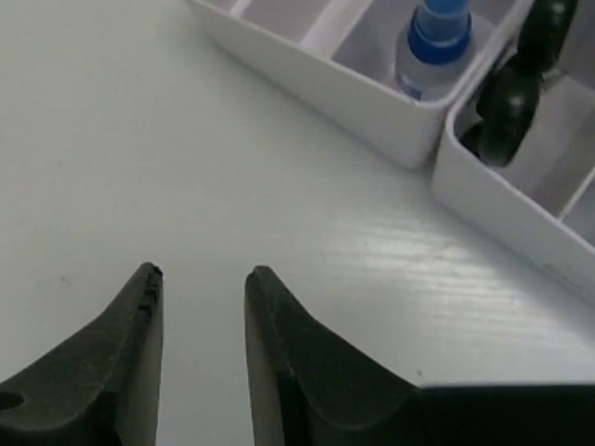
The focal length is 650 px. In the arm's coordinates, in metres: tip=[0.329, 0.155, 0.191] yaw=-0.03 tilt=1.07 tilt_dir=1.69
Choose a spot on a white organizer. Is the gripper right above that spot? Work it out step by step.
White organizer: pixel (336, 76)
Spot straight below the gripper: (308, 299)
Offset right in the picture ≈ 0.027 m
Offset up in the picture ≈ 0.082 m
Picture right, in the arm's axes = (cos(yaw), sin(yaw)) = (cos(-0.03), sin(-0.03)) = (1.000, -0.030)
Picture up, in the arm's axes = (-sin(yaw), cos(yaw)) = (0.030, 1.000)
Move = offset right × picture right + offset up × picture up = 0.027 × (1.000, -0.030) + 0.082 × (0.030, 1.000) = (0.029, 0.081) m
Goal = tip + move = (0.329, 0.155) + (0.029, 0.081) = (0.358, 0.236) m
Distance to move = √(0.029² + 0.081²) = 0.086 m
Lined up (within 0.02 m)? 0.086 ≥ 0.02, so no
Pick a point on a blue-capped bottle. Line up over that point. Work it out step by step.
Blue-capped bottle: pixel (433, 33)
Spot straight below the gripper: (308, 299)
Offset right in the picture ≈ 0.062 m
Offset up in the picture ≈ 0.091 m
Picture right, in the arm's axes = (cos(yaw), sin(yaw)) = (cos(-0.03), sin(-0.03)) = (1.000, -0.030)
Picture up, in the arm's axes = (-sin(yaw), cos(yaw)) = (0.030, 1.000)
Move = offset right × picture right + offset up × picture up = 0.062 × (1.000, -0.030) + 0.091 × (0.030, 1.000) = (0.065, 0.089) m
Goal = tip + move = (0.329, 0.155) + (0.065, 0.089) = (0.394, 0.244) m
Distance to move = √(0.065² + 0.089²) = 0.110 m
Lined up to begin with (within 0.02 m)? 0.110 ≥ 0.02, so no
